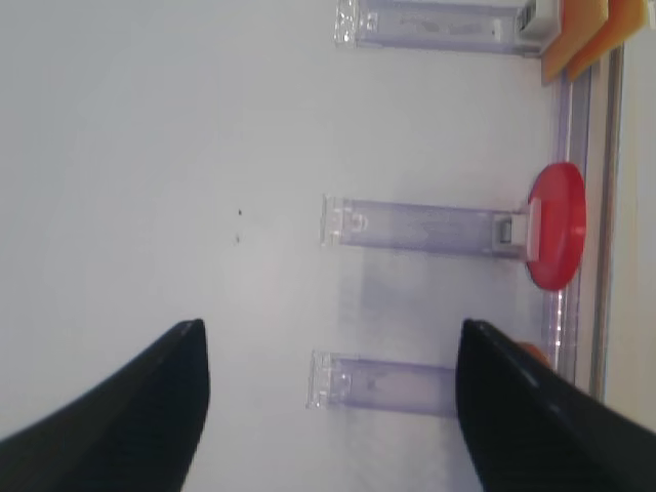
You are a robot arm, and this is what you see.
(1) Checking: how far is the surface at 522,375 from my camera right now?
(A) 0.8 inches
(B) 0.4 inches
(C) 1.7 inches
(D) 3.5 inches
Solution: D
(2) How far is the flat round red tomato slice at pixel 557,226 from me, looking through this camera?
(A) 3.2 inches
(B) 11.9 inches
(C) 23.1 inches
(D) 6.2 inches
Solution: B
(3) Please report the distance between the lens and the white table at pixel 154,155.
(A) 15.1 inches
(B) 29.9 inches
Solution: A
